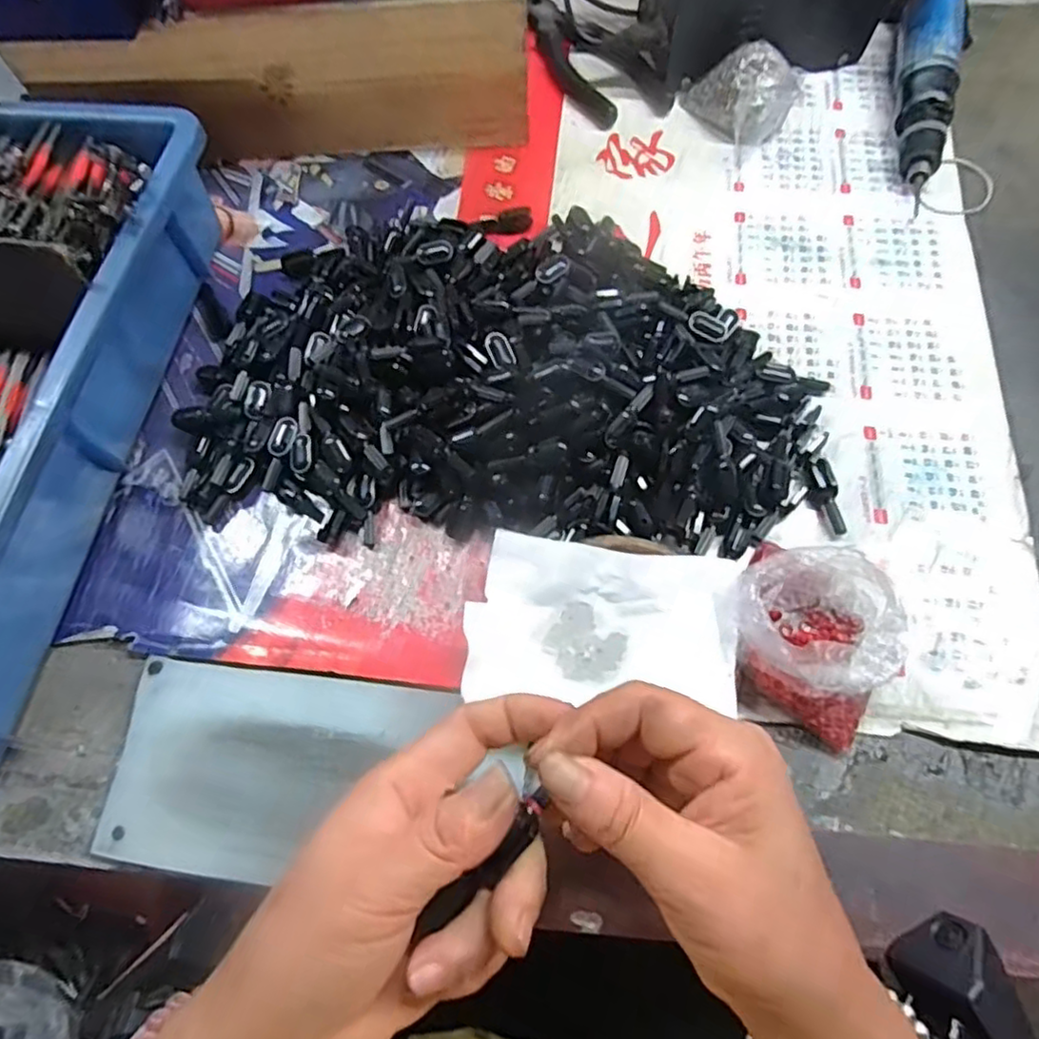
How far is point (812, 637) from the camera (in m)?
0.288
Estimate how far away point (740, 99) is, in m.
0.439
